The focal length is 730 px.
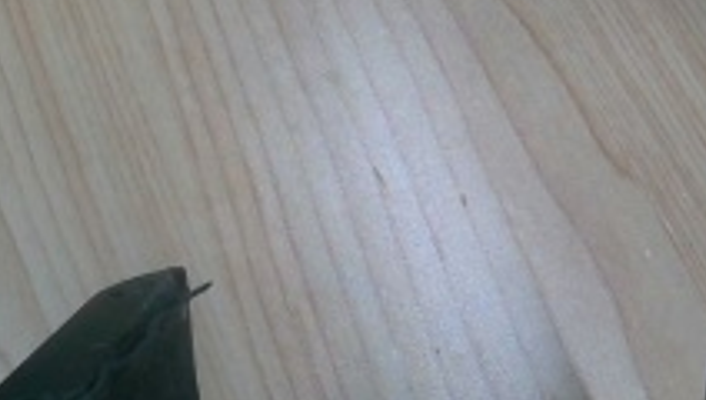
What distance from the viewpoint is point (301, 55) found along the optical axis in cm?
16.1

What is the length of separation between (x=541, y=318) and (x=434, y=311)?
2.1 cm

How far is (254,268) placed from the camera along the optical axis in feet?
0.466

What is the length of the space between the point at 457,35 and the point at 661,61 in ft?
0.150

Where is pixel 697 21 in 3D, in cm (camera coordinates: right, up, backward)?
(7.9, 4.1, -16.5)

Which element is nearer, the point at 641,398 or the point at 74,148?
the point at 641,398

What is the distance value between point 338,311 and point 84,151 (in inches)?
2.43

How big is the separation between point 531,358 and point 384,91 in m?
0.064

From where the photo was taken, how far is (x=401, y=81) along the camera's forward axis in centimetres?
15.9

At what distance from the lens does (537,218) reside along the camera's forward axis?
0.146m

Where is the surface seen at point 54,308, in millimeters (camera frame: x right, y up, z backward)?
(-56, -21, -139)

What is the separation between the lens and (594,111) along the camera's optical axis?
156 mm

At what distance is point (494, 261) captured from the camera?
0.468 feet

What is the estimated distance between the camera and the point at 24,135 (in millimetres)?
153

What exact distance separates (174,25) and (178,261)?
0.054 meters

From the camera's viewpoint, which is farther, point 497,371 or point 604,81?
point 604,81

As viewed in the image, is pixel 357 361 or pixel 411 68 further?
pixel 411 68

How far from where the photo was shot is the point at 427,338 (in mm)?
137

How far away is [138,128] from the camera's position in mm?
154

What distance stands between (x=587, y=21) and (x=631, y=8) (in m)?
0.011

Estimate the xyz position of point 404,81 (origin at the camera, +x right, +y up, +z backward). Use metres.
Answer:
(0.011, 0.025, -0.159)
